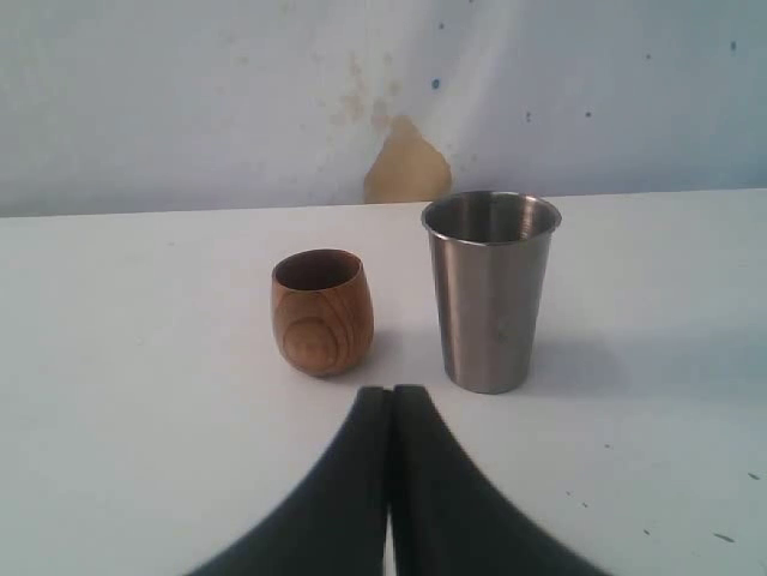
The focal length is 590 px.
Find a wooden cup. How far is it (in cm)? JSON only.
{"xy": [320, 293], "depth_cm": 37.8}
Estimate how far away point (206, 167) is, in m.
0.713
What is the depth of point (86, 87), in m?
0.672
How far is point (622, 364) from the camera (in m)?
0.418
